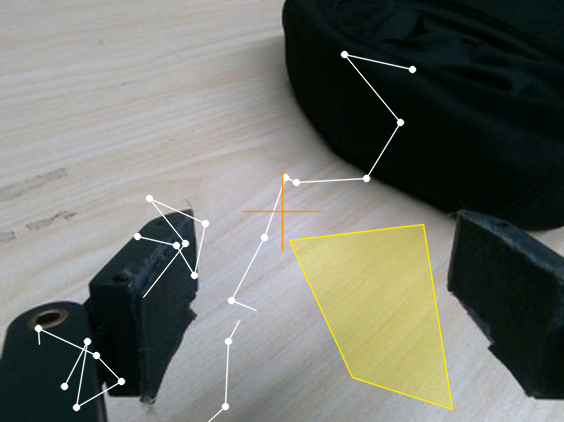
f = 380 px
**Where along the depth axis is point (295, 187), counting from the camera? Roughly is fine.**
about 20 cm

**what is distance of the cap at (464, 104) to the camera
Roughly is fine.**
about 18 cm

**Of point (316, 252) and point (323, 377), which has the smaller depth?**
point (323, 377)

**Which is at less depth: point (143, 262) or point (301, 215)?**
point (143, 262)

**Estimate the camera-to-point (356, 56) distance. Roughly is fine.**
about 19 cm

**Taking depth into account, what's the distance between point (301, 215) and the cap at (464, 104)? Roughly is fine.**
about 10 cm

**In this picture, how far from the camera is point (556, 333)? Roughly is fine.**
about 7 cm

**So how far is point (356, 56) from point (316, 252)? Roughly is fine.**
about 10 cm

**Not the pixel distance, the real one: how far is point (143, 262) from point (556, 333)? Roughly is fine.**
about 8 cm

